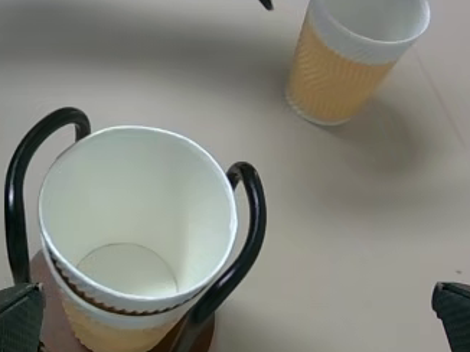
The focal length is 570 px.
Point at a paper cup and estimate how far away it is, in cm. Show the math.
Pixel: (366, 13)
Edge pixels: (309, 10), (385, 74)
Span in pixels = sqrt((385 - 309)^2 + (74 - 10)^2) = 99 px
True span ≈ 5.9 cm
Depth = focal length * true span / span in pixels = 570 * 5.9 / 99 = 34.0 cm
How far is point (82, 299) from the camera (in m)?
0.21
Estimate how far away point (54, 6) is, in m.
0.40
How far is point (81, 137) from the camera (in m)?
0.23
